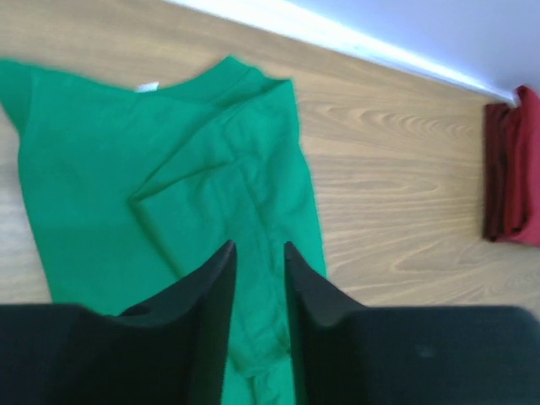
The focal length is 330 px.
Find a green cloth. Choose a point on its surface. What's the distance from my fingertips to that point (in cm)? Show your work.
Where the fingertips would meet: pixel (258, 248), depth ≈ 14.9 cm
Green cloth: pixel (139, 181), depth ≈ 23.8 cm
Forward = object depth − fingertip depth = 23.8 − 14.9 = 8.9 cm
Right of the fingertips ≈ -8.9 cm
Down from the fingertips ≈ -3.7 cm
Distance = √(forward² + right² + down²) = √(8.9² + (-8.9)² + (-3.7)²) = 13.1 cm
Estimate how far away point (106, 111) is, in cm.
22.6
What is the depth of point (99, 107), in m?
0.22
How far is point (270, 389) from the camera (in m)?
0.29
